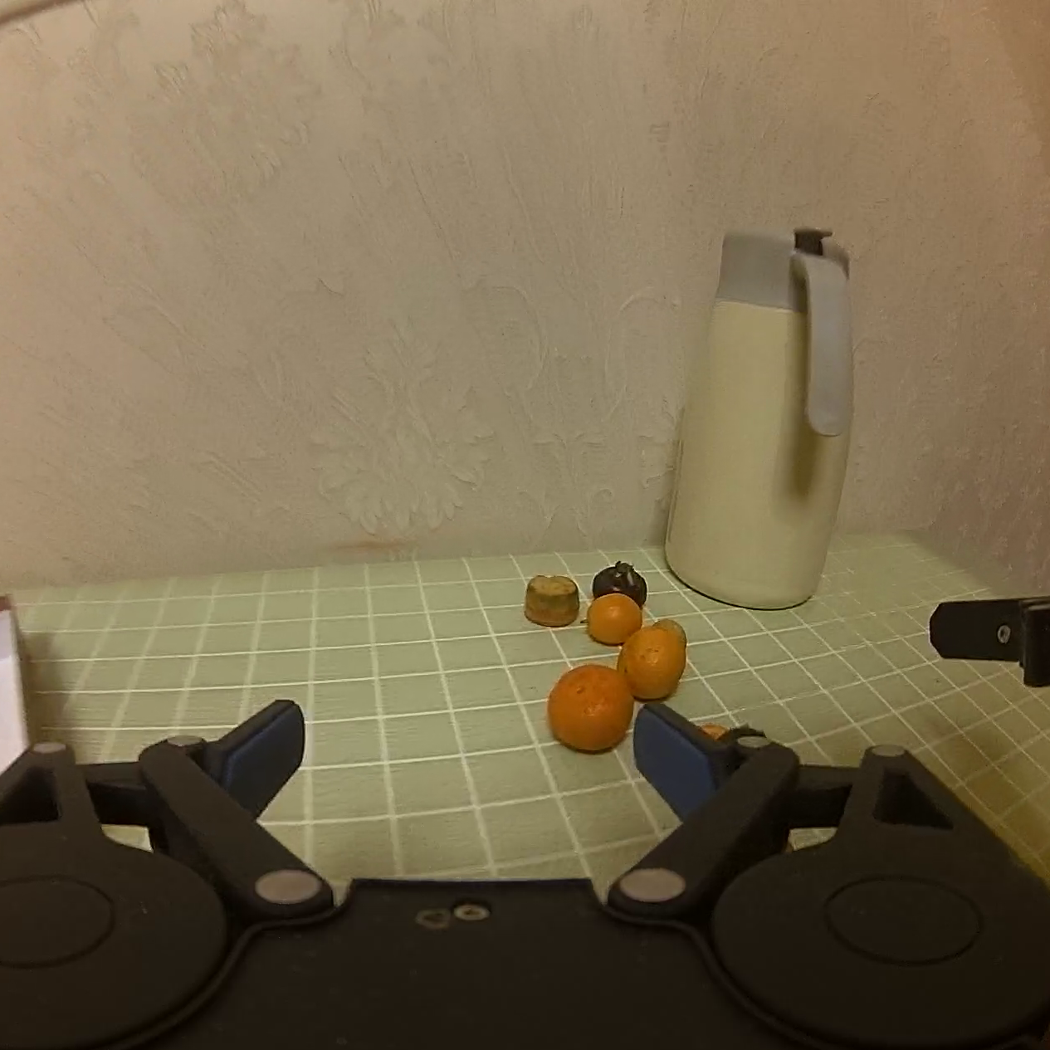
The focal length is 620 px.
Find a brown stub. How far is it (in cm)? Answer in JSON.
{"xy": [551, 599], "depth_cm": 38.9}
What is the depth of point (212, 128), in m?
0.33
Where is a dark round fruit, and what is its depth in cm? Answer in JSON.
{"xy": [619, 581], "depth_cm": 41.0}
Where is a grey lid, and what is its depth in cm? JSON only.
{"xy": [759, 273], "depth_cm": 34.2}
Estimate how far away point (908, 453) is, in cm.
56.0
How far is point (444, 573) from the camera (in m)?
0.46
